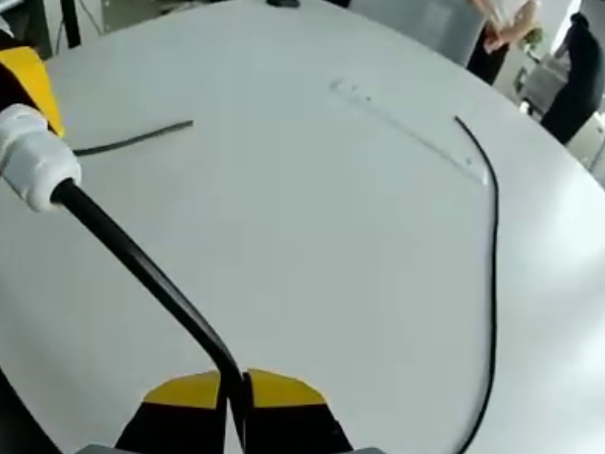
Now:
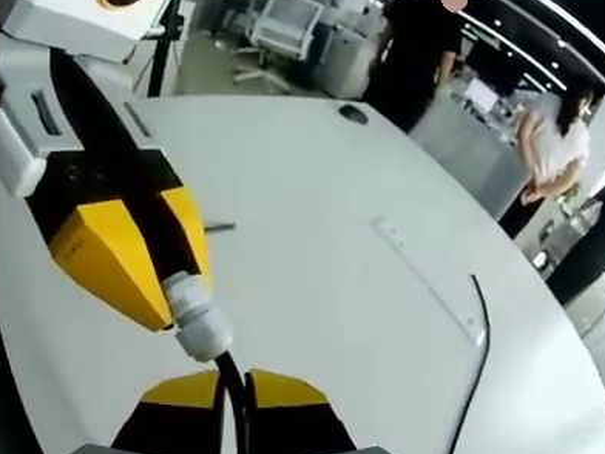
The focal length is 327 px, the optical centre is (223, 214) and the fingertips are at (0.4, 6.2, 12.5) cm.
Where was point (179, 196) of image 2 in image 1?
[15, 54]
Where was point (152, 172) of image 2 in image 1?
out of view
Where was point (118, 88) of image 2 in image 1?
out of view
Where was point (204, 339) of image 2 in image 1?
[25, 169]
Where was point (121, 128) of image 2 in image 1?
out of view
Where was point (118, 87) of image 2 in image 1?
out of view
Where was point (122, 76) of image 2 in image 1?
out of view
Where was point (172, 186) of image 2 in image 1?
[6, 47]
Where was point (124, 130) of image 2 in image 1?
out of view
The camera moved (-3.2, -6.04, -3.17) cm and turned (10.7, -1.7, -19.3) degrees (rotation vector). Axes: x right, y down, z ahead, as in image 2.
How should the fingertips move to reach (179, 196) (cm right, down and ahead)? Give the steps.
Same point in image 1: (15, 54)
Lens distortion: too large to triangulate
Depth: about 13.6 cm
Right of the camera = (x - centre x) * depth / focal length = (179 - 223) * 13.6 / 327 = -1.8 cm
Down from the camera = (y - centre y) * depth / focal length = (196 - 214) * 13.6 / 327 = -0.7 cm
From the fingertips = (right, down, depth) - fingertips = (-1.8, -0.7, 13.6) - (0.4, 6.2, 12.5) = (-2.2, -6.9, 1.1) cm
Between the fingers? no
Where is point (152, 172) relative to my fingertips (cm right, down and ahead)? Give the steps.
Same point in image 1: out of view, so can't triangulate
Depth: about 13.1 cm
Right of the camera = (x - centre x) * depth / focal length = (152 - 223) * 13.1 / 327 = -2.8 cm
Down from the camera = (y - centre y) * depth / focal length = (172 - 214) * 13.1 / 327 = -1.7 cm
From the fingertips = (right, down, depth) - fingertips = (-2.8, -1.7, 13.1) - (0.4, 6.2, 12.5) = (-3.2, -7.9, 0.6) cm
Between the fingers? no
